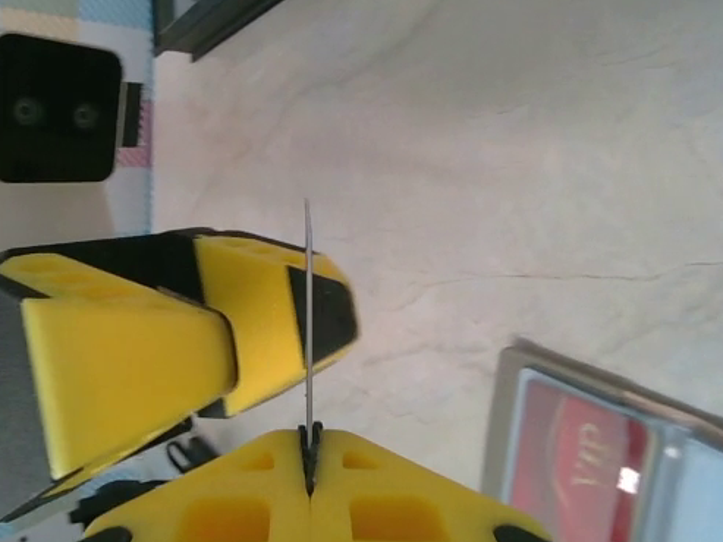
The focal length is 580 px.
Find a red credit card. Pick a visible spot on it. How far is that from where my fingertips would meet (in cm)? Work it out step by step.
Where the fingertips would meet: at (310, 463), depth ≈ 9.3 cm
Red credit card: at (580, 450), depth ≈ 24.5 cm
Ahead = object depth - fingertip depth = 24.5 - 9.3 = 15.2 cm
Right of the fingertips ≈ 11.8 cm
Down from the fingertips ≈ 5.2 cm
Distance = sqrt(ahead^2 + right^2 + down^2) = sqrt(15.2^2 + 11.8^2 + 5.2^2) = 19.9 cm
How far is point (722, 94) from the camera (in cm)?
20.3
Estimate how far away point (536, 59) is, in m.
0.264
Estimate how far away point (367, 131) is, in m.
0.366
